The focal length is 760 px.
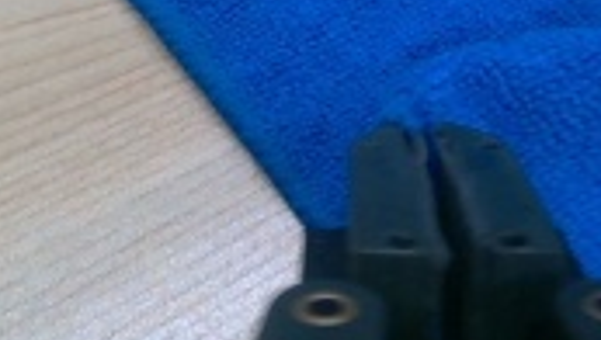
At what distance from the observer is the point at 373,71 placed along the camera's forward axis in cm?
12.4

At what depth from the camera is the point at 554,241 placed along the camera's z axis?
7.5 centimetres

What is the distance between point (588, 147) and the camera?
0.11 metres

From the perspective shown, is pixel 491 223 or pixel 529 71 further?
pixel 529 71

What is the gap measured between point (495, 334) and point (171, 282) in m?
0.06

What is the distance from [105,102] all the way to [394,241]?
72mm

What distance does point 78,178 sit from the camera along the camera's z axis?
0.13 m

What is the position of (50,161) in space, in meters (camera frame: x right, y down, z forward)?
(-0.041, -0.002, 0.128)

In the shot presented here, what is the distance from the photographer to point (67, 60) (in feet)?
0.45

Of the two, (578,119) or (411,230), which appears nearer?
(411,230)

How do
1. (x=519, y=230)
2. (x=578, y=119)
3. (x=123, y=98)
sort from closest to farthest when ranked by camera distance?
(x=519, y=230) → (x=578, y=119) → (x=123, y=98)

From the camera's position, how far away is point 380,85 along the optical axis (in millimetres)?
122

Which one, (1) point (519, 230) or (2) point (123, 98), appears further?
(2) point (123, 98)

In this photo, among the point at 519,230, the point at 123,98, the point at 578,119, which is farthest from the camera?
the point at 123,98

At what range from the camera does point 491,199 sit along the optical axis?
3.28 inches

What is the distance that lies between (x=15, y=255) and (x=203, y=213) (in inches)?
1.17

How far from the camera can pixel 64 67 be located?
13.5 cm

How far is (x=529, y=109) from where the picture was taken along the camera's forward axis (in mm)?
113

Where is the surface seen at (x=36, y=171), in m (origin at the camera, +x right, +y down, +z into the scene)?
(-0.043, 0.000, 0.128)

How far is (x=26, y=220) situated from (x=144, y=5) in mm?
44

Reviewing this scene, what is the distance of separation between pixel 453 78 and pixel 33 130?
71 millimetres

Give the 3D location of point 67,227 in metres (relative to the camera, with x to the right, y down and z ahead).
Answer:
(-0.037, 0.009, 0.124)
